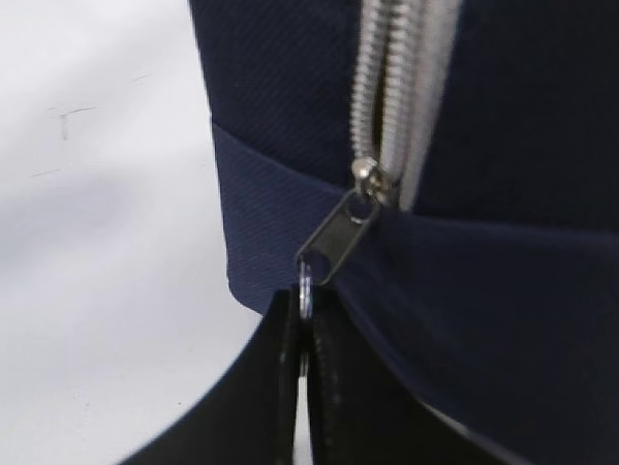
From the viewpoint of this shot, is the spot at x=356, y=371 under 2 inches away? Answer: No.
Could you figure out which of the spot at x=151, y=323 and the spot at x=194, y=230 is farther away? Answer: The spot at x=194, y=230.
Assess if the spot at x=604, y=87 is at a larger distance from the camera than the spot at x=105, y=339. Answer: No.
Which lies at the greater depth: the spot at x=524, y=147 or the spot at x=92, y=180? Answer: The spot at x=92, y=180.
